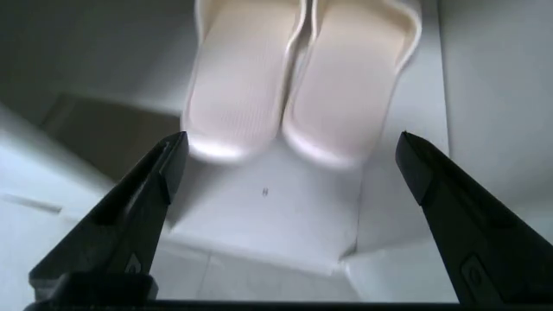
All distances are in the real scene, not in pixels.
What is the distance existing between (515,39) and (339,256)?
11.21 inches

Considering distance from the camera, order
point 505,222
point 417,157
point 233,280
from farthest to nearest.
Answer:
point 233,280 > point 417,157 > point 505,222

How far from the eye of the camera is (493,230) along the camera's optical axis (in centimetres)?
7.6

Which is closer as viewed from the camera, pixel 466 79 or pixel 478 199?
pixel 478 199

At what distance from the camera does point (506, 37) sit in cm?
17.2

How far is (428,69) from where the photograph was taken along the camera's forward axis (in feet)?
0.74

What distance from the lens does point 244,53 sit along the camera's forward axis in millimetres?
207

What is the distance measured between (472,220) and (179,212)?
359 mm

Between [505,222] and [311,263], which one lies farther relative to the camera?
[311,263]

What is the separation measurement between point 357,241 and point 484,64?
0.25m

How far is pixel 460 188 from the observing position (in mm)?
89

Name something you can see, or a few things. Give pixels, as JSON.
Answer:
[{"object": "slippers", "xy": [302, 78]}]

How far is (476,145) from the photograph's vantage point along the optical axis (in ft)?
0.58

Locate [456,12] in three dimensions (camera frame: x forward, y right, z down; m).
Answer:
(0.228, 0.148, -0.116)

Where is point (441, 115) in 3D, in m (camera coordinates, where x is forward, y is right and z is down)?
(0.211, 0.125, -0.030)

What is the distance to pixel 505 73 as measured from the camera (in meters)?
0.17

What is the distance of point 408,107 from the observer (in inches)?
8.38

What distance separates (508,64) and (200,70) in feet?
0.65
